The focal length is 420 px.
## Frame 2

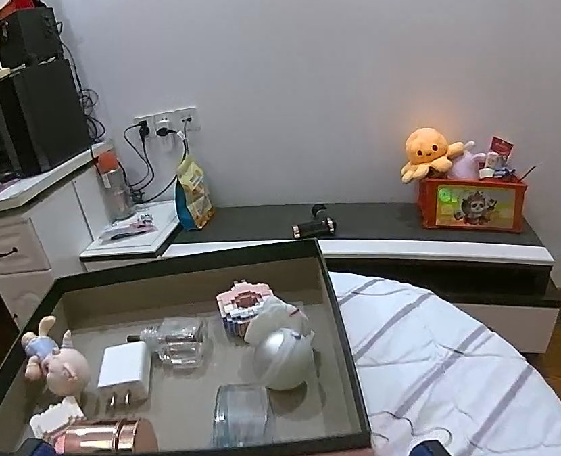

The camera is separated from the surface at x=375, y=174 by 1.40 metres.
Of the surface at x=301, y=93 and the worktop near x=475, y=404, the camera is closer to the worktop near x=475, y=404.
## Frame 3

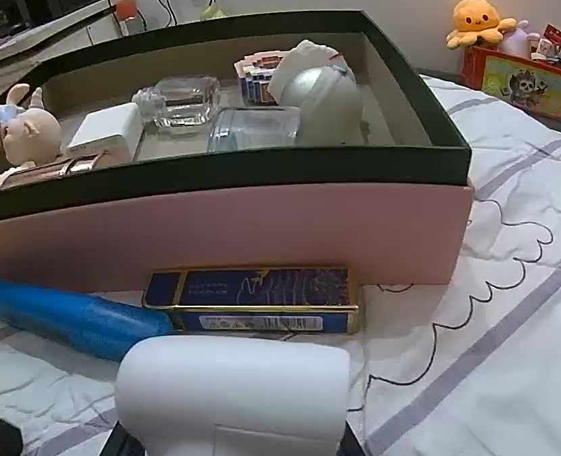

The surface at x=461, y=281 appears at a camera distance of 0.16 metres.
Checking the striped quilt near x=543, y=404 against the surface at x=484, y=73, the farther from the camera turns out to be the surface at x=484, y=73.
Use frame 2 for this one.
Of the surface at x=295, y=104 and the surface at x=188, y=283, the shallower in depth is the surface at x=188, y=283.
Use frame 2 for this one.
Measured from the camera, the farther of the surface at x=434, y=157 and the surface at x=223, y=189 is the surface at x=223, y=189.
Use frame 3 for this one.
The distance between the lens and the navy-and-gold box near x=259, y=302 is 0.14 metres.
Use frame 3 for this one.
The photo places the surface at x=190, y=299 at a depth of 0.14 metres.
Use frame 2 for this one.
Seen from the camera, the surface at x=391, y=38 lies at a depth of 1.20 metres.
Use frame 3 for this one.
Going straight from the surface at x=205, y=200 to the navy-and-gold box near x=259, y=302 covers 0.04 metres.
